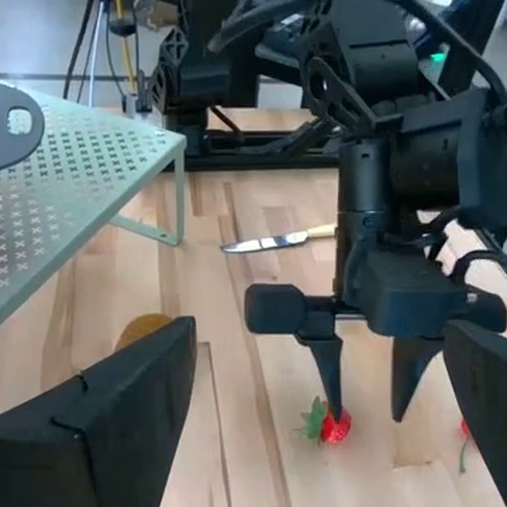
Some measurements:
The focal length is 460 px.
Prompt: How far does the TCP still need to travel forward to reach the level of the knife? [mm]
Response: Roughly 414 millimeters.

